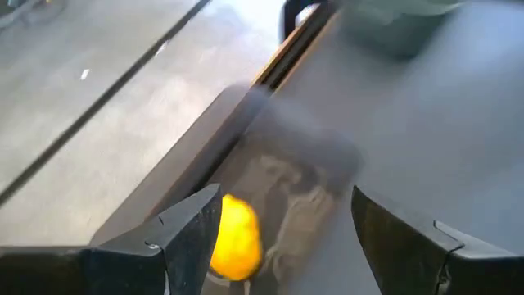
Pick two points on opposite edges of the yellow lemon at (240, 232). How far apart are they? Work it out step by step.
True size ≈ 6.5 cm
Opposite edges: (232, 280), (246, 203)
Apparent size = sqrt((246 - 232)^2 + (280 - 203)^2) = 78 px
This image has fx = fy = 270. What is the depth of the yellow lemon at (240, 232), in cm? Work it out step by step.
Distance = focal length * true size / apparent size = 270 * 6.5 / 78 = 22.5 cm
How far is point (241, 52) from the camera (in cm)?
156.6
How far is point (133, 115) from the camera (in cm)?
144.4
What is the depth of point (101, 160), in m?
1.336
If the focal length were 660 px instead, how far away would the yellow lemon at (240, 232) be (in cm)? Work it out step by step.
Distance = focal length * true size / apparent size = 660 * 6.5 / 78 = 55.0 cm
